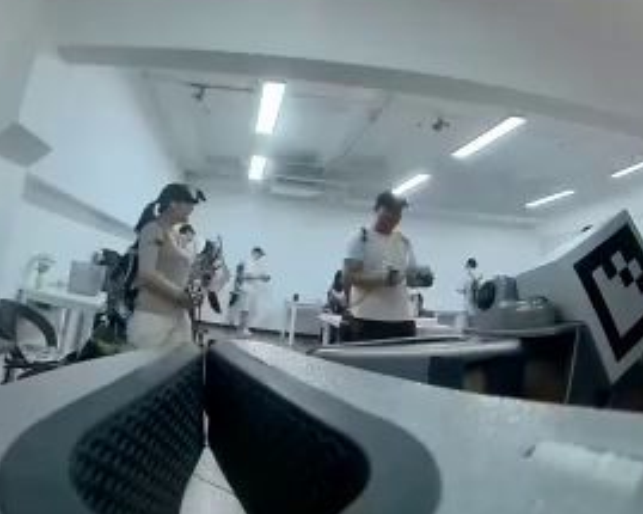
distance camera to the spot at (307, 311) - 19.9 ft
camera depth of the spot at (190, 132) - 16.0 ft
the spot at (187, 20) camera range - 4.9 ft
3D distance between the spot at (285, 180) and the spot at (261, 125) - 6.1 ft
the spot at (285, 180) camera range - 19.4 ft
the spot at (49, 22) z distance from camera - 4.3 ft
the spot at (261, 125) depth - 13.4 ft
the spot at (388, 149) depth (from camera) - 17.9 ft
